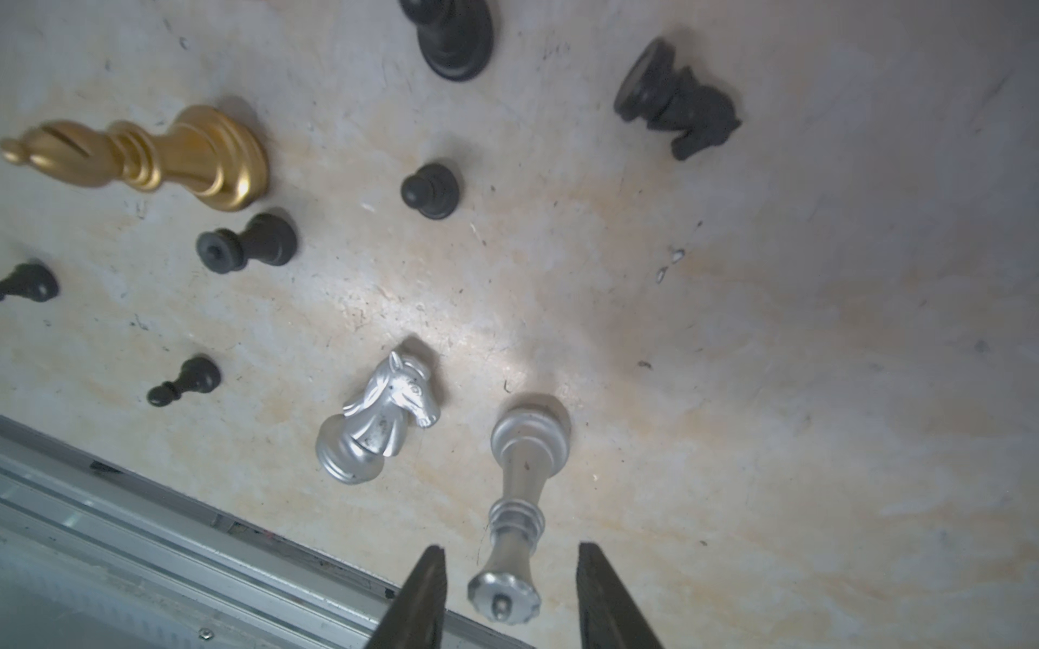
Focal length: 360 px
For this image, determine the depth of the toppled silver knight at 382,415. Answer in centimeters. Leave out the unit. 13.7
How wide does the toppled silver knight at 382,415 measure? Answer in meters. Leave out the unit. 0.024
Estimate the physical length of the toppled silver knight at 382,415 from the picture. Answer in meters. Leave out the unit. 0.052
